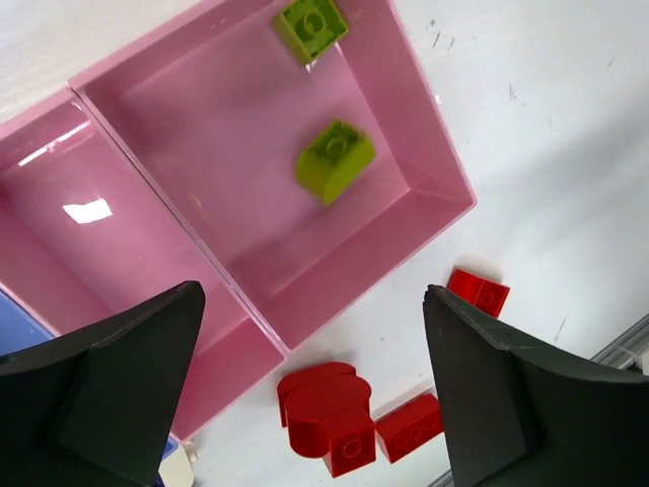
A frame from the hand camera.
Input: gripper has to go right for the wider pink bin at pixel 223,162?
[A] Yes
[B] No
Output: [B]
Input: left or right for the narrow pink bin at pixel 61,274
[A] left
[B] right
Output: [A]
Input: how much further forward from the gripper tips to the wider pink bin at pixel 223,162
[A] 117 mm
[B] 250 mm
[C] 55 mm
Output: [A]
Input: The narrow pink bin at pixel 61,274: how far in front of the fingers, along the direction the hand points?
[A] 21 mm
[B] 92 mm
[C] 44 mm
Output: [C]
